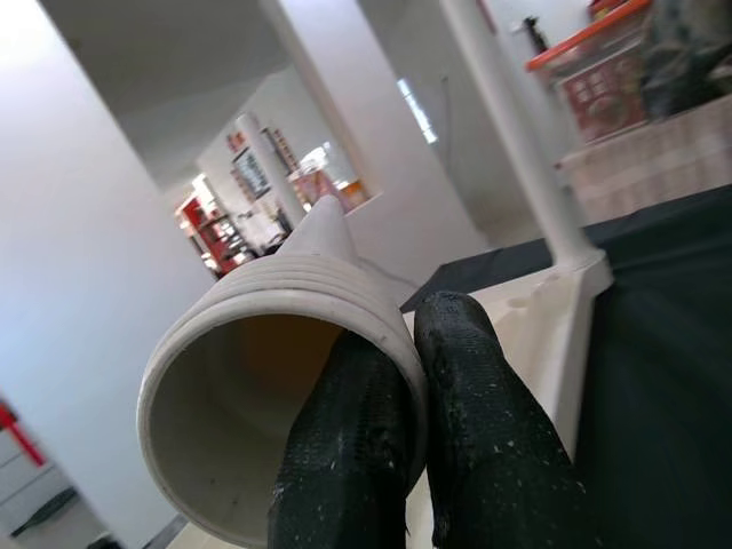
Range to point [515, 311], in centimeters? Somewhere near 52.1 centimeters.
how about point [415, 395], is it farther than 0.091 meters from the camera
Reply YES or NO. NO
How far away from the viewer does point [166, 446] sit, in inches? Around 3.0 inches.
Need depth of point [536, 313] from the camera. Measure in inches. The depth is 19.4 inches.
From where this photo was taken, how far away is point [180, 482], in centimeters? Estimated at 7.6 centimeters.
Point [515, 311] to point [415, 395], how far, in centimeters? I get 48.1 centimeters.
